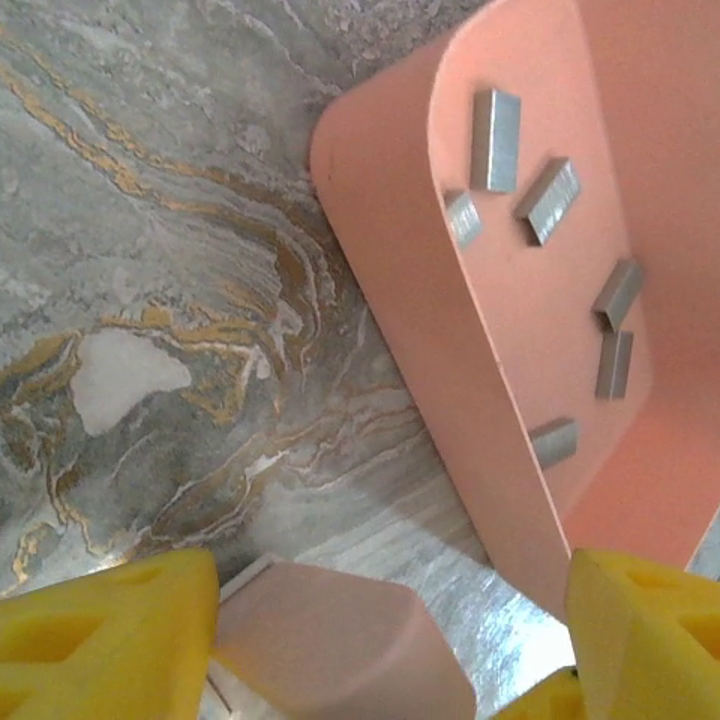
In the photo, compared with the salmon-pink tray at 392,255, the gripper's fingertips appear lower.
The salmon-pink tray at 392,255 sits 0.120 meters from the camera.
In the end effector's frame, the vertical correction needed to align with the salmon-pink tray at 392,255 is 0.039 meters up.
